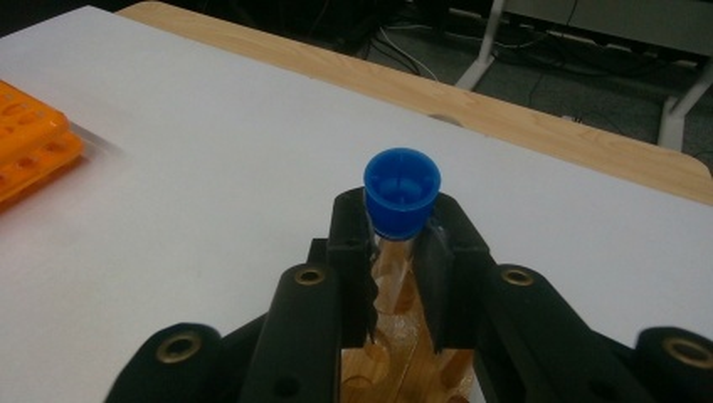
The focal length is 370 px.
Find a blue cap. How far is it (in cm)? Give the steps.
Position in the image: (402, 175)
Edge pixels: (401, 148), (401, 239)
Apparent size = 239 - 148 = 91 px
Real size ≈ 2.1 cm
Distance = focal length × real size / apparent size = 370 × 2.1 / 91 = 8.5 cm
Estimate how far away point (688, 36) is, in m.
1.249
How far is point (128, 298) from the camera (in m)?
0.235
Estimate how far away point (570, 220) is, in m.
0.278
